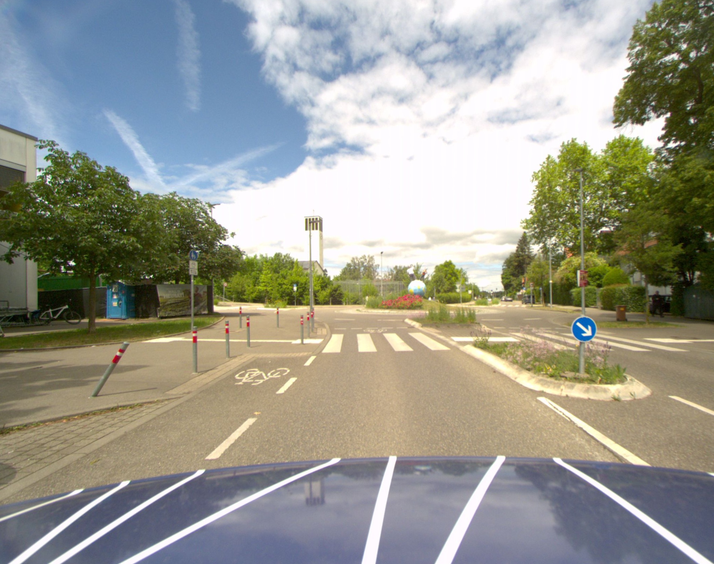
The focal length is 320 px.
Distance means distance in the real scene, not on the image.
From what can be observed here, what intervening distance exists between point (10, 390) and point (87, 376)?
3.41 ft

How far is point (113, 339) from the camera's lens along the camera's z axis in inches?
489

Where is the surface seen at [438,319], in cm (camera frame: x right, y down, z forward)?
(415, 188, 1553)

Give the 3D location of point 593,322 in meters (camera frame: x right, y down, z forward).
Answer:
(13.75, 2.31, 16.87)

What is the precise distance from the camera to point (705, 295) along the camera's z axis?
15.3 m

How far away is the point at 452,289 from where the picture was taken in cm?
6918

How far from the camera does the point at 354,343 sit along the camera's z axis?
1105 centimetres

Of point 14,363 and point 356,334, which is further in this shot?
point 356,334

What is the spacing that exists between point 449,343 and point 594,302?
3188 cm

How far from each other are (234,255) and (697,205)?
2452 centimetres

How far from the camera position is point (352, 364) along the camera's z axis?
304 inches

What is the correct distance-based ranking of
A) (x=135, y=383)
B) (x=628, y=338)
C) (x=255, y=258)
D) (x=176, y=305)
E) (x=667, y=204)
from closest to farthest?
1. (x=135, y=383)
2. (x=628, y=338)
3. (x=667, y=204)
4. (x=176, y=305)
5. (x=255, y=258)

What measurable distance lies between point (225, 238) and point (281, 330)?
12.0 metres

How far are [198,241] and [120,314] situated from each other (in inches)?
231

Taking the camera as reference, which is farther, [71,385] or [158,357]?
[158,357]

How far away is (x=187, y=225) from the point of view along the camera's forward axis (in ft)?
65.9

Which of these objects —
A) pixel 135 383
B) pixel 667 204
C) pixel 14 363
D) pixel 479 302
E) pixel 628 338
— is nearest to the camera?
pixel 135 383

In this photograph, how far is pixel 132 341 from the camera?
12003 millimetres

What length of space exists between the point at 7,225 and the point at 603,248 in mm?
55026

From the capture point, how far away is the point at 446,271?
2501 inches

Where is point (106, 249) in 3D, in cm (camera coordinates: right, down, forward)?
(-879, -111, 1267)

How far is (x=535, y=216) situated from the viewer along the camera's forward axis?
4587cm

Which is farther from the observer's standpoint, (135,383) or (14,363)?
(14,363)
